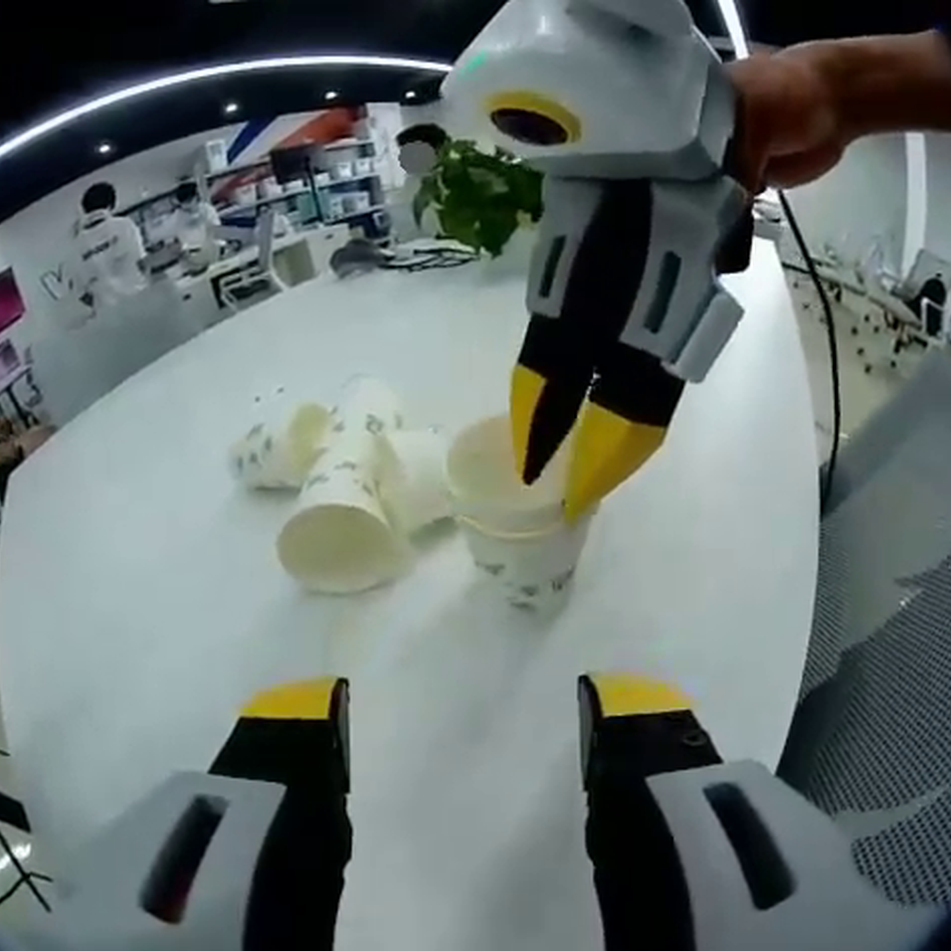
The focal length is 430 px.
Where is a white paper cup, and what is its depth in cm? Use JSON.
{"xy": [415, 491], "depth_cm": 25.9}
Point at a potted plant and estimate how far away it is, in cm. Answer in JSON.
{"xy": [481, 196], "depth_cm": 65.0}
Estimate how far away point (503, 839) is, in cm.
14.6
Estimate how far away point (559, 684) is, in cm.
20.5
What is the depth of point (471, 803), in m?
0.163
